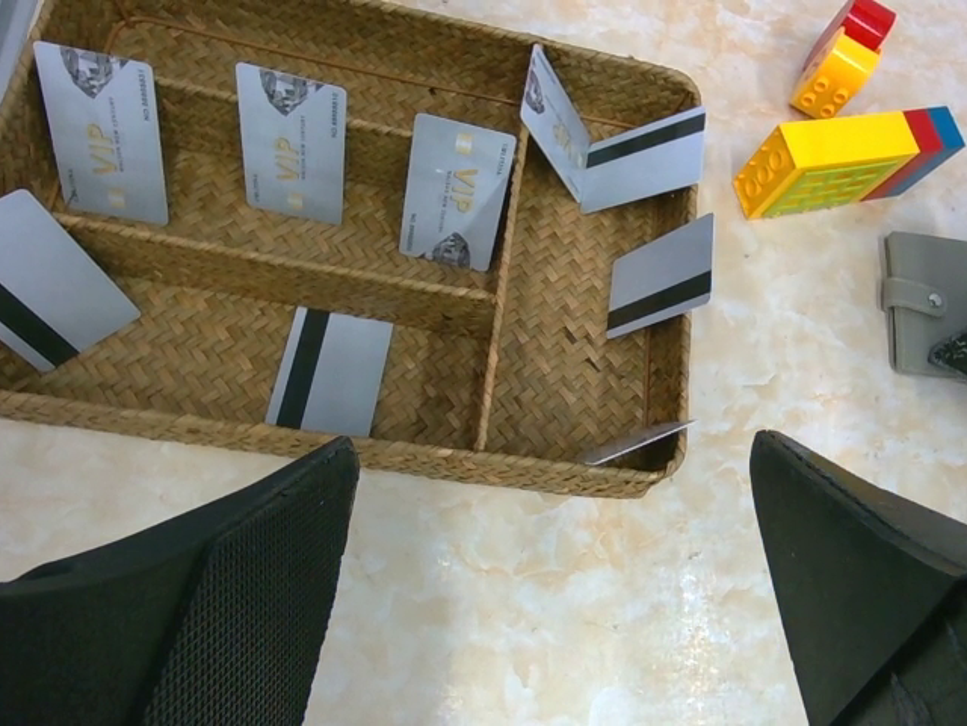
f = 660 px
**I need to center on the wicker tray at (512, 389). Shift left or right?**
Left

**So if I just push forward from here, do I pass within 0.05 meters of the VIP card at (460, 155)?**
No

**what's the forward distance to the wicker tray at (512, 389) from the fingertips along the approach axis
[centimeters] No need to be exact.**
15 centimeters

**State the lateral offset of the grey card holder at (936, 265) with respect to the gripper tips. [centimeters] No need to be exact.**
Right by 27 centimeters

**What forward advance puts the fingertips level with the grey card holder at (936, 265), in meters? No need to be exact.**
0.27 meters

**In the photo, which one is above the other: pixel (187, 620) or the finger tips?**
The finger tips

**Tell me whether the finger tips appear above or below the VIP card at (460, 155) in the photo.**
Below

